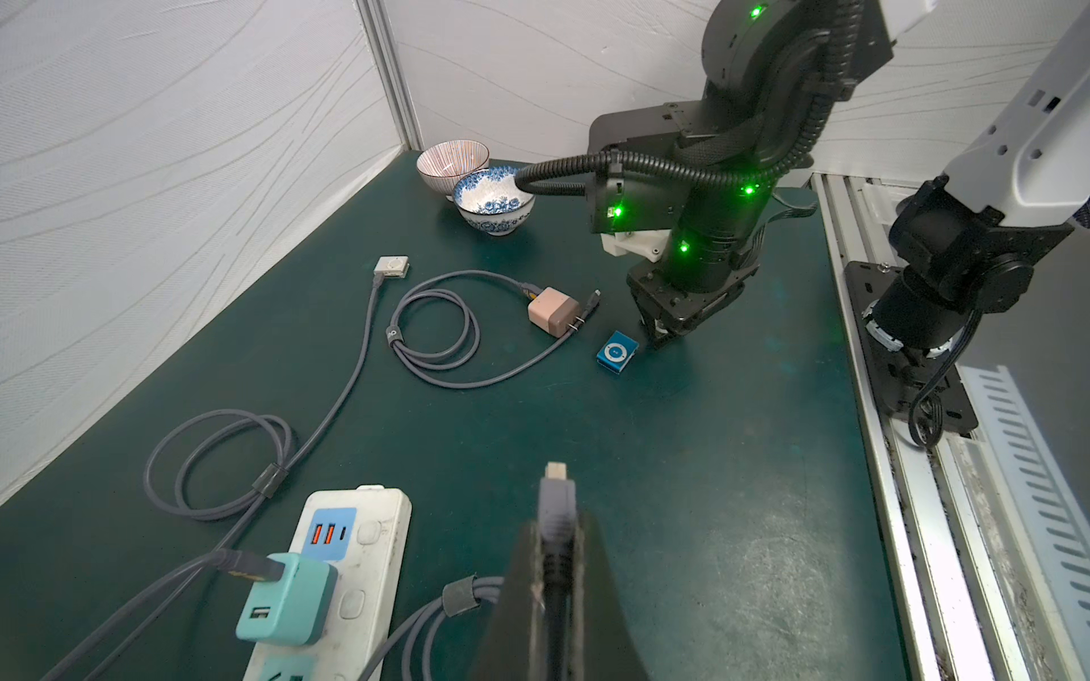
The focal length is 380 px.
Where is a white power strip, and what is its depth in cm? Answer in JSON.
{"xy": [353, 523], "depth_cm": 28.8}
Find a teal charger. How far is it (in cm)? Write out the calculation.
Location: (281, 618)
Edges: (250, 591), (326, 613)
Apparent size = √((326 - 250)² + (613 - 591)²) = 79 px
Physical size ≈ 4.8 cm
Depth = focal length · physical size / apparent size = 380 · 4.8 / 79 = 23.1 cm
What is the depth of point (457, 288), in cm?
49.2
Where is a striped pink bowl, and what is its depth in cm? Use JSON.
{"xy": [452, 159], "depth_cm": 62.7}
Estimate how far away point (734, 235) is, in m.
0.268
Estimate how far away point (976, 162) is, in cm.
27.2
